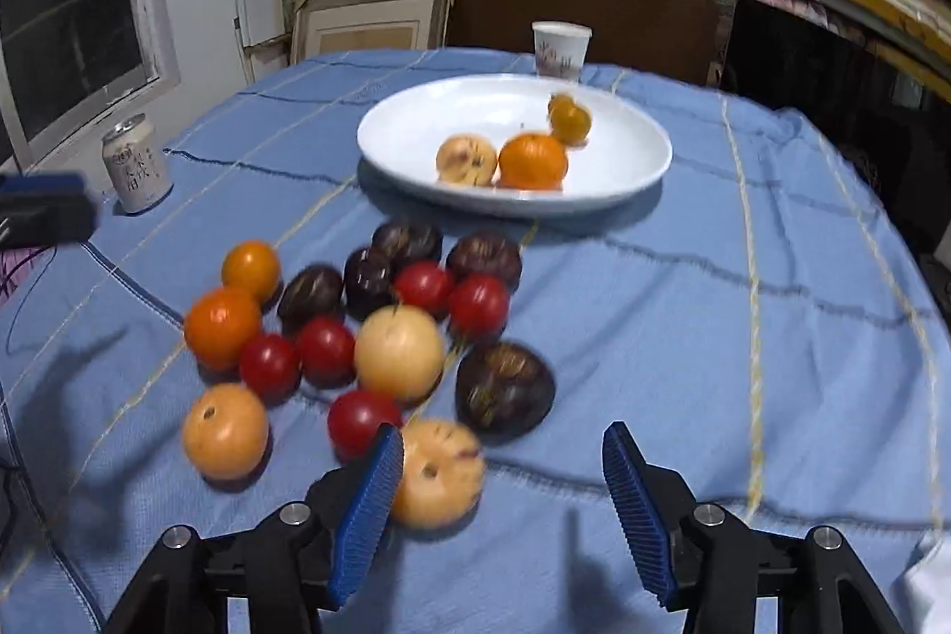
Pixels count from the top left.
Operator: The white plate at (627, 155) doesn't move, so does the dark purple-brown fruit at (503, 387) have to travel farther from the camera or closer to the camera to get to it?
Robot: farther
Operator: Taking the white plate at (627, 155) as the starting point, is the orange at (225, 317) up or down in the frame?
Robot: down
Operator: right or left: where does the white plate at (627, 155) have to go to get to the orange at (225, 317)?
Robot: left
